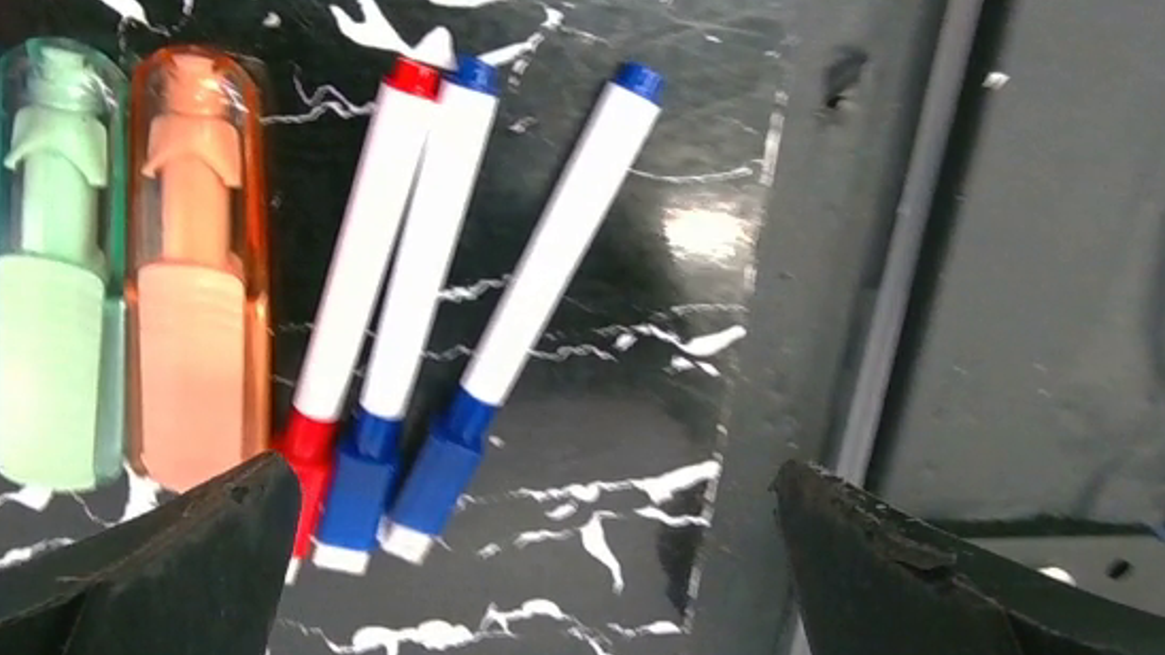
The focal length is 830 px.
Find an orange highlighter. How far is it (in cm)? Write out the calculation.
Position in the image: (196, 220)
Edge pixels: (130, 269), (266, 269)
Apparent span = 266 - 130 = 136 px
Real span ≈ 2.4 cm
Depth = focal length × real span / apparent span = 830 × 2.4 / 136 = 14.6 cm
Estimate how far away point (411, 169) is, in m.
0.152
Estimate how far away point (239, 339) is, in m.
0.156
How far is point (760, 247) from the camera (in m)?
0.189
